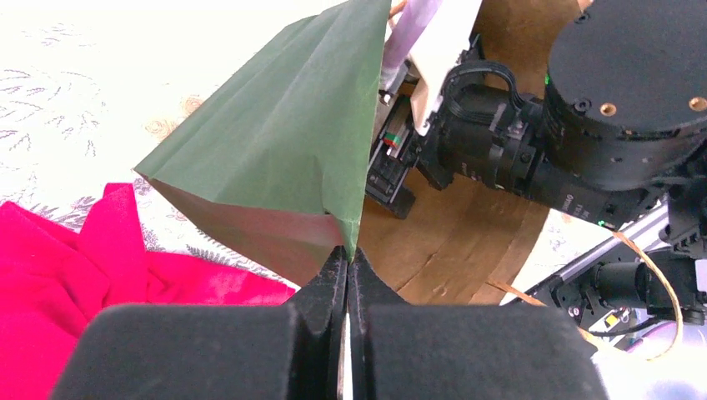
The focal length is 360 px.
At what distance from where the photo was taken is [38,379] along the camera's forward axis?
0.742ft

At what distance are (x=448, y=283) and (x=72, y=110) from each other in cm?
36.7

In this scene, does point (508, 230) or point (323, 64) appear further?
point (508, 230)

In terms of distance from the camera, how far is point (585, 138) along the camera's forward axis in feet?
0.412

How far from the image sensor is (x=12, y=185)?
0.996 ft

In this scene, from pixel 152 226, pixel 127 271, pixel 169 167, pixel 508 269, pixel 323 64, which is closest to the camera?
pixel 323 64

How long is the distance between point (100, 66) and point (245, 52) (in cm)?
14.3

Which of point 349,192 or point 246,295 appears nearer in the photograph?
point 349,192

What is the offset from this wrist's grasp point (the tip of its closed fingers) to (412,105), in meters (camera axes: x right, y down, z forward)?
(0.031, -0.069, 0.034)

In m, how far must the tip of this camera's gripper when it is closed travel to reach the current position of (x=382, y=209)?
0.133

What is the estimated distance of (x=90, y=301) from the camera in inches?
10.81

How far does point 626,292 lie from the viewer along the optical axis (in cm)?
47.9

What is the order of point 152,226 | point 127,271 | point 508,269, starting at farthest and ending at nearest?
point 152,226 → point 127,271 → point 508,269

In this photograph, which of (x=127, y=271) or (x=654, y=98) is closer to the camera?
(x=654, y=98)

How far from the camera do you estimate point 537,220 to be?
226 millimetres

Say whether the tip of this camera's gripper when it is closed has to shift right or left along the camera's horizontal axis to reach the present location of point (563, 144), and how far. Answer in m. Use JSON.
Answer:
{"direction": "right", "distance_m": 0.085}

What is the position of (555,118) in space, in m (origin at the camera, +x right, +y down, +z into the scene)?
(0.075, -0.032, 0.133)

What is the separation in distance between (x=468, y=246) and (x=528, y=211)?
4.5 cm

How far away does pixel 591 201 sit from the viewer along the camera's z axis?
0.179 meters

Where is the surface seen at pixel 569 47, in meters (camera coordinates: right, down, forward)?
(0.073, -0.054, 0.122)

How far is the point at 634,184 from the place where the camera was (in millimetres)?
145

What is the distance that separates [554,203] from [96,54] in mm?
421

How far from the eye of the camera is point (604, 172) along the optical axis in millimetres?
140

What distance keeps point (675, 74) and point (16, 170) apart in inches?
17.24

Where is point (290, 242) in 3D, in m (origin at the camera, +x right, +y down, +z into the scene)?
(-0.029, 0.017, 0.160)

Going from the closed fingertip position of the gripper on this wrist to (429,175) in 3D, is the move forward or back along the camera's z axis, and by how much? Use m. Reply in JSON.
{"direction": "forward", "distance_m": 0.080}
